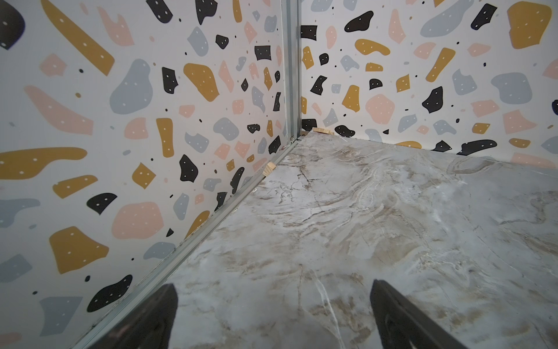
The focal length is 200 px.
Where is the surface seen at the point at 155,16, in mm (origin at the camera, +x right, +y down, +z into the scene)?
(-140, -182, 228)

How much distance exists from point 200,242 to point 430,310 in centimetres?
26.2

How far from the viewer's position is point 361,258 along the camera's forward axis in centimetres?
22.5

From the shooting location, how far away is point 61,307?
209mm

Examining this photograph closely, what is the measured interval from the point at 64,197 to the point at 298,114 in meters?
0.46

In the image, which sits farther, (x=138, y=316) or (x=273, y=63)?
(x=273, y=63)

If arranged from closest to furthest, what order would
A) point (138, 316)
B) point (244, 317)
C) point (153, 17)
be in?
1. point (138, 316)
2. point (244, 317)
3. point (153, 17)

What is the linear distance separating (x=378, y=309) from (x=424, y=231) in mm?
212

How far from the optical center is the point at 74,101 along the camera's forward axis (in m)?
0.19

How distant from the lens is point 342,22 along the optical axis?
38.5 cm

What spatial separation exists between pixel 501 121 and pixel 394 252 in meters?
0.34

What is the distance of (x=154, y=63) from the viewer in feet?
0.78

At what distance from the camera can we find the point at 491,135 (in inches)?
14.12

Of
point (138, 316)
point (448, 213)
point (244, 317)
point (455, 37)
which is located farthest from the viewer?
point (455, 37)

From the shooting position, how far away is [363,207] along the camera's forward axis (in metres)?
0.29

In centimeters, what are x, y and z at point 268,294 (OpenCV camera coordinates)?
(-0.7, 10.8, 20.4)

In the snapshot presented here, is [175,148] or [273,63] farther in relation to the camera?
[273,63]

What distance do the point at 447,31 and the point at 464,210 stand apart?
27.6 cm

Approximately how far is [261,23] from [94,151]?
0.34 meters

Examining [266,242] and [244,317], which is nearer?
[244,317]

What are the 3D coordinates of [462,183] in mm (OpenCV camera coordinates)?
(293, 0, 306)

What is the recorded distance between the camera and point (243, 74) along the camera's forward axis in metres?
0.36

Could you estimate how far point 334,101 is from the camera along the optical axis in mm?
469
